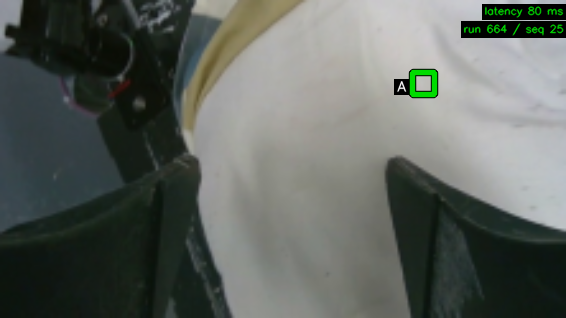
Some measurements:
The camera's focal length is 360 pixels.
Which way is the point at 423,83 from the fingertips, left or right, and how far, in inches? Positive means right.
+2.2
